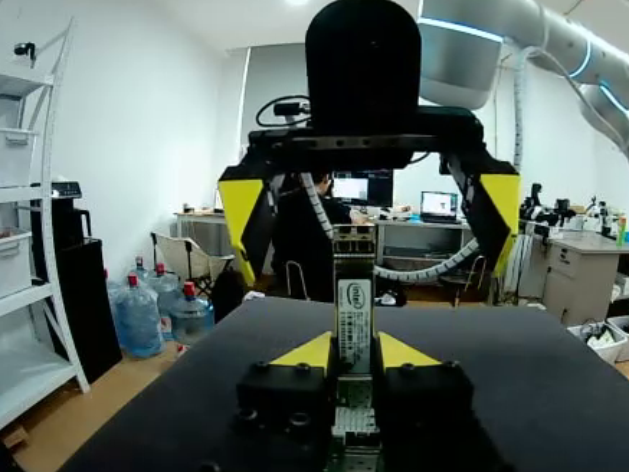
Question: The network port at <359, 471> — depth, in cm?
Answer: about 9.5 cm

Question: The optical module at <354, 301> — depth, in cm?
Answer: about 11.1 cm

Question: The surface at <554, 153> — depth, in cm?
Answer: about 232.0 cm

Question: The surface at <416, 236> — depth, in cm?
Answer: about 274.9 cm

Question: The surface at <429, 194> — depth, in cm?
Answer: about 256.9 cm

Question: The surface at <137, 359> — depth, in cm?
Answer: about 149.8 cm

